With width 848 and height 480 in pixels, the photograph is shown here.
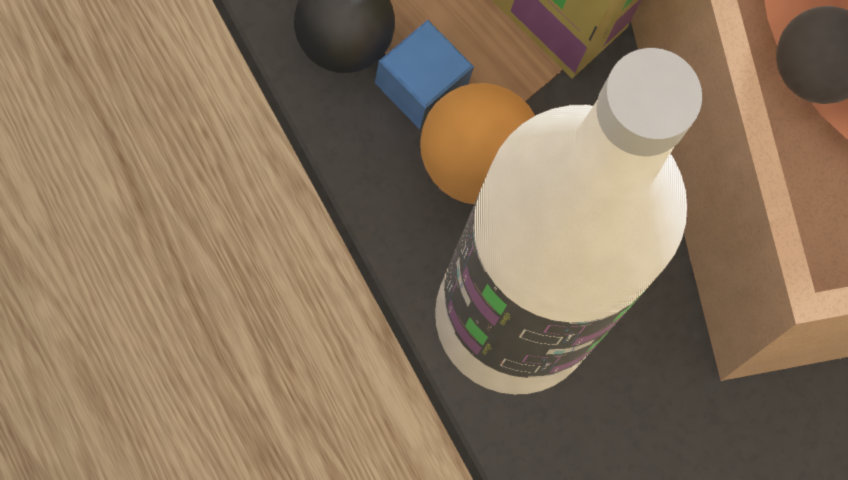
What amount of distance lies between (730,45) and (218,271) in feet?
3.546

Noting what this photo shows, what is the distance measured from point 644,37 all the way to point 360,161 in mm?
152

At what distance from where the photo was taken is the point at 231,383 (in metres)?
1.738

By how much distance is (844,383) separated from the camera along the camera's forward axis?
0.839 m

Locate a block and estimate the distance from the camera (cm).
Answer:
[422, 72], 82.5 cm

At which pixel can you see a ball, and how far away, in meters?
(469, 136), 0.794 meters

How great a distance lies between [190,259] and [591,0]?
40.82 inches

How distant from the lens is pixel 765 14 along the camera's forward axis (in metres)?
0.882

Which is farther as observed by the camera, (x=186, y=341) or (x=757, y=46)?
(x=186, y=341)

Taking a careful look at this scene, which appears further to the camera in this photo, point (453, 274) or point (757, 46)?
point (757, 46)

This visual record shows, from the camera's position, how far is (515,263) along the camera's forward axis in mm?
644

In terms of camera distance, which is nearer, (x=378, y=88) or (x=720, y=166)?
(x=720, y=166)

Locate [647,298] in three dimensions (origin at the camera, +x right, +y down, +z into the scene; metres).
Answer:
(0.107, 0.028, 0.841)

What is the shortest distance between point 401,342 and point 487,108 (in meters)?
0.124

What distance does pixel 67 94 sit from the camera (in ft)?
5.915

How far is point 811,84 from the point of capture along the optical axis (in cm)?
81.5

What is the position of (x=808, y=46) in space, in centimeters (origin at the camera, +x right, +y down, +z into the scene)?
(17.7, -8.9, 81.0)

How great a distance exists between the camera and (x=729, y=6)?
0.752m

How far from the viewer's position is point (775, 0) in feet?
2.824
